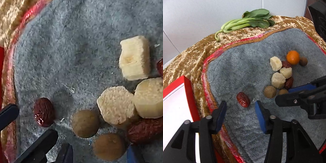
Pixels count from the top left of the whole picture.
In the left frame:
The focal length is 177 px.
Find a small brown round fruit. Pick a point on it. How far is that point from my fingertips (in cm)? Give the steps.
Where the fingertips would meet: pixel (100, 150), depth ≈ 12.9 cm
Small brown round fruit: pixel (109, 146), depth ≈ 12.2 cm
Ahead = object depth - fingertip depth = 12.2 - 12.9 = -0.7 cm
Right of the fingertips ≈ 0.6 cm
Down from the fingertips ≈ -0.5 cm
Straight-line distance = √(ahead² + right² + down²) = √((-0.7)² + 0.6² + (-0.5)²) = 1.0 cm
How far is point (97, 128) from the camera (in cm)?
13.6
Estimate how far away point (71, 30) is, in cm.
15.0
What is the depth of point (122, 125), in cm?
11.9
